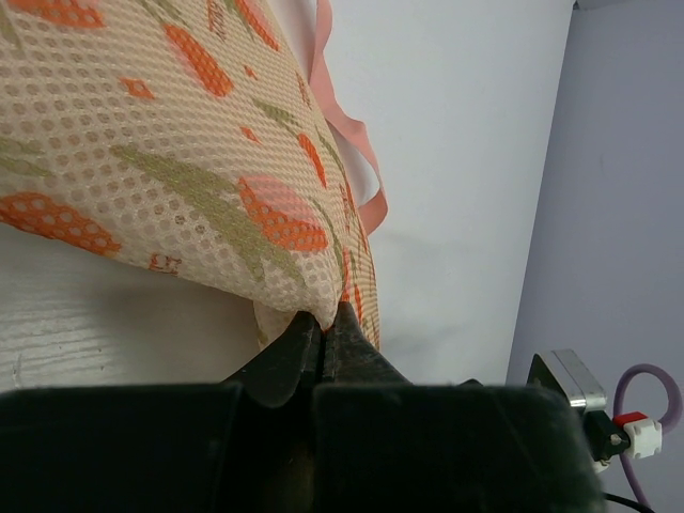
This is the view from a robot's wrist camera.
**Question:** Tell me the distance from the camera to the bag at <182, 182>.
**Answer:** about 10.3 centimeters

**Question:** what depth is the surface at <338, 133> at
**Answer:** about 28.1 centimeters

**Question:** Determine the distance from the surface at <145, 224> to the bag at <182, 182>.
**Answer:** about 1.4 centimeters

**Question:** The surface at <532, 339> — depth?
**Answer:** about 69.9 centimeters

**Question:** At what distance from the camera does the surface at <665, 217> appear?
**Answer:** about 60.0 centimeters

